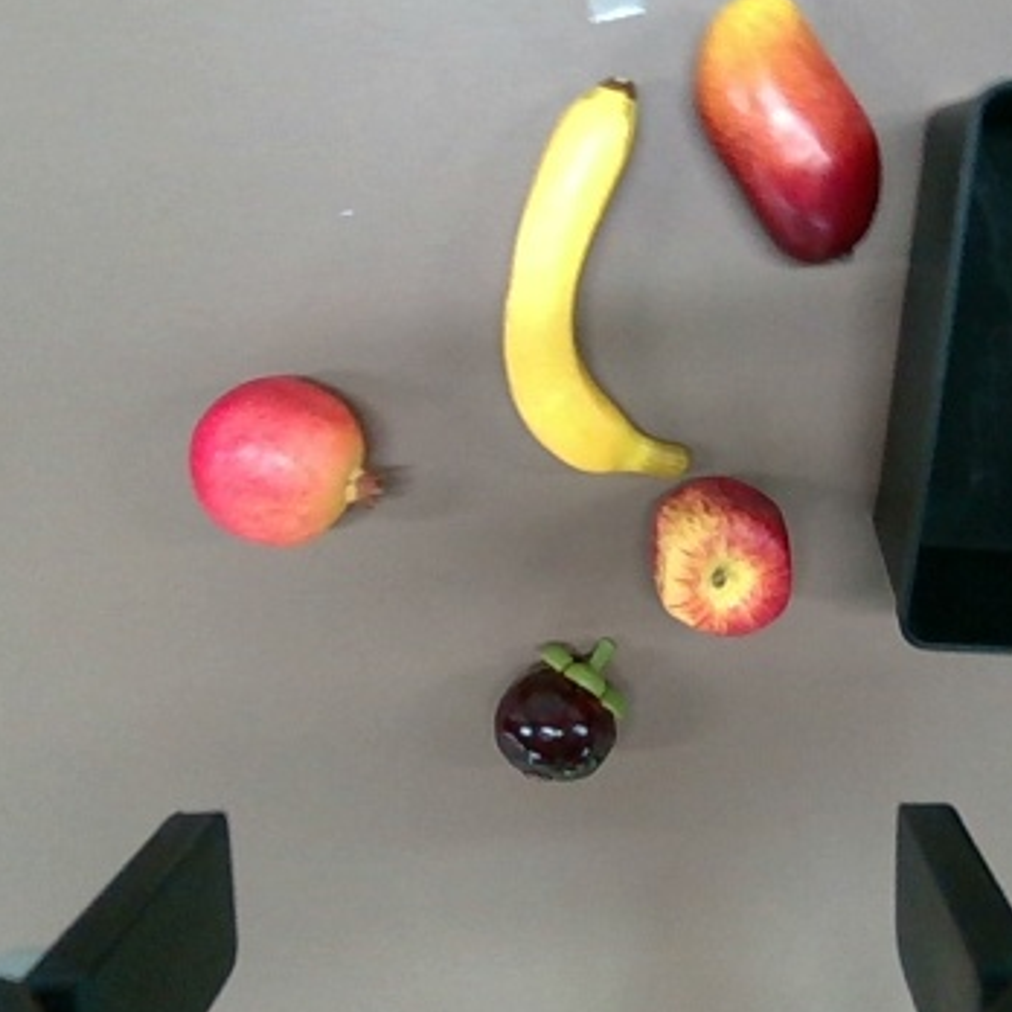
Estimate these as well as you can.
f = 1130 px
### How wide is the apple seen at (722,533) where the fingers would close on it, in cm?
6.3 cm.

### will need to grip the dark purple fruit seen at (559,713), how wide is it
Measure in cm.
6.4 cm.

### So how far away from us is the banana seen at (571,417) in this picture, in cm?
53.0 cm.

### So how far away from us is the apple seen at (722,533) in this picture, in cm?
51.7 cm.

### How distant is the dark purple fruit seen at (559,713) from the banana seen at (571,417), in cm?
14.8 cm.

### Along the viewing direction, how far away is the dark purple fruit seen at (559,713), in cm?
55.4 cm.

